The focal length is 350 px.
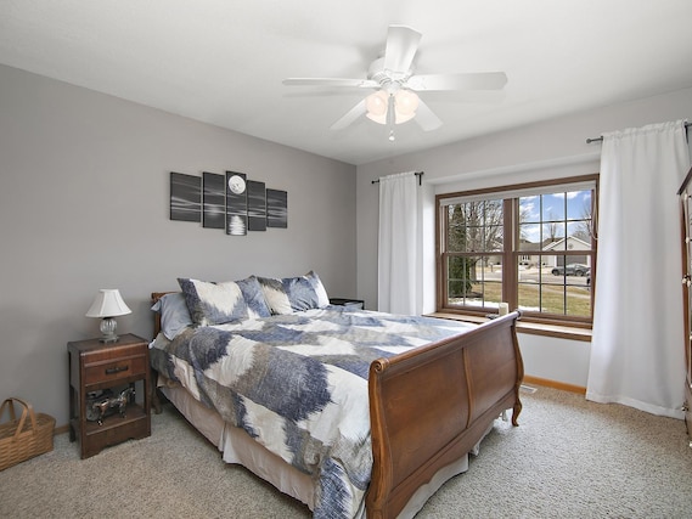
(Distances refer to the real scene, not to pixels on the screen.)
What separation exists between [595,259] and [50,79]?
15.6 feet

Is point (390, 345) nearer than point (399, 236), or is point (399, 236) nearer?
point (390, 345)

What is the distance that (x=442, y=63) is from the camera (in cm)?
231

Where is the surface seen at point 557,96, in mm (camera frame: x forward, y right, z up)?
(2773, 1699, 1305)

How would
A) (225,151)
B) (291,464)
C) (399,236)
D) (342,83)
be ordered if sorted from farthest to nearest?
(399,236)
(225,151)
(342,83)
(291,464)

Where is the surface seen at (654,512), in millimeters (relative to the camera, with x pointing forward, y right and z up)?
(1686, 1525, -1248)

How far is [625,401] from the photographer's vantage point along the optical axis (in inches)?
111

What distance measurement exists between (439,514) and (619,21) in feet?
9.07

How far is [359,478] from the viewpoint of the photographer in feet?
4.53

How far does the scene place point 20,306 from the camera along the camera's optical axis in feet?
8.25

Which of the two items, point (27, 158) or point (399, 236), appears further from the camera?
point (399, 236)

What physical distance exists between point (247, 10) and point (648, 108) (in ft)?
10.1

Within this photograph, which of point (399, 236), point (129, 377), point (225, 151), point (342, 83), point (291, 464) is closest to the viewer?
point (291, 464)

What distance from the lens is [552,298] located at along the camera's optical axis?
3.64 metres

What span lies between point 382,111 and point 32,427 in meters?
2.98

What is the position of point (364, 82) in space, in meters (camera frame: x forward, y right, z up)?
(2.03, 0.11, 1.02)

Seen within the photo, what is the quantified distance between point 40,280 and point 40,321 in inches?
11.5

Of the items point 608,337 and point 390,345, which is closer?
point 390,345

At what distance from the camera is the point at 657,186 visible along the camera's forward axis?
2.68 meters

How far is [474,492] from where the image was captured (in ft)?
6.15

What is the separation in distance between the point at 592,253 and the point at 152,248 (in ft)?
13.3

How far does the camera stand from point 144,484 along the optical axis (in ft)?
6.73

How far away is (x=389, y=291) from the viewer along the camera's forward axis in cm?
444
